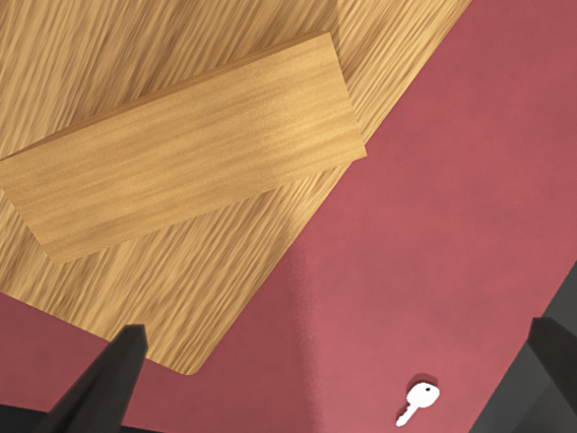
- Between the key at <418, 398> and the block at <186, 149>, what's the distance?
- Around 25.6 cm, point to point.
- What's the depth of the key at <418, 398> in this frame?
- 32.0 cm from the camera.
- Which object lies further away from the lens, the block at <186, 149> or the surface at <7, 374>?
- The surface at <7, 374>, by depth.
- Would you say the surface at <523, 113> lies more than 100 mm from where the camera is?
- Yes.
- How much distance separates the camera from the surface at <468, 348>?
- About 30.6 cm from the camera.
